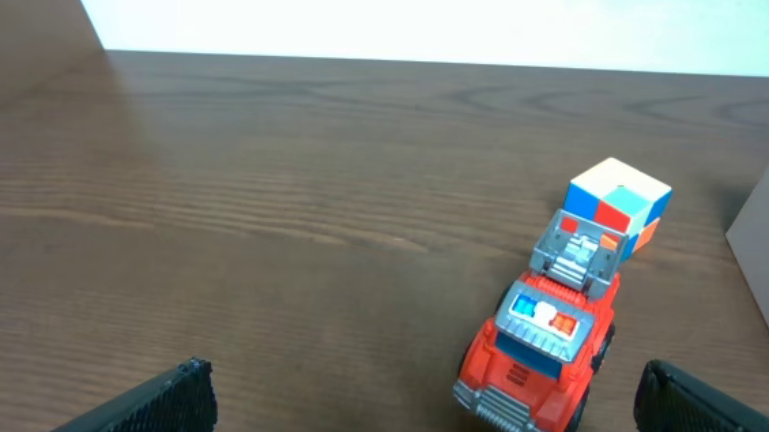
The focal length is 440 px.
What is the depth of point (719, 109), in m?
0.48
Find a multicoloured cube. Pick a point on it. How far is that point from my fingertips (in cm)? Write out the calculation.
Where the fingertips would meet: pixel (414, 385), depth ≈ 9.5 cm
Multicoloured cube: pixel (615, 195), depth ≈ 29.4 cm
Forward = object depth - fingertip depth = 29.4 - 9.5 = 19.9 cm
Right of the fingertips ≈ 13.3 cm
Down from the fingertips ≈ -5.6 cm
Straight-line distance = sqrt(forward^2 + right^2 + down^2) = sqrt(19.9^2 + 13.3^2 + (-5.6)^2) = 24.6 cm
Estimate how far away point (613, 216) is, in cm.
28.9
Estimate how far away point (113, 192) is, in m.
0.39
